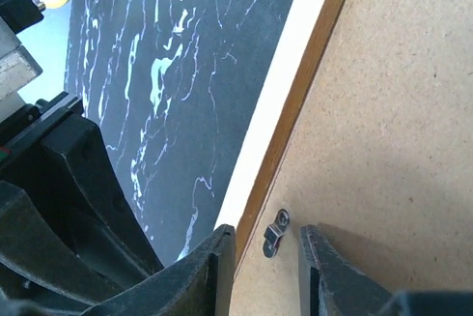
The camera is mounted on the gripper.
- How far ahead along the tool axis is the small metal turn clip near (275, 232) from the TCP (cm)? Round it. Just the number.
= 1
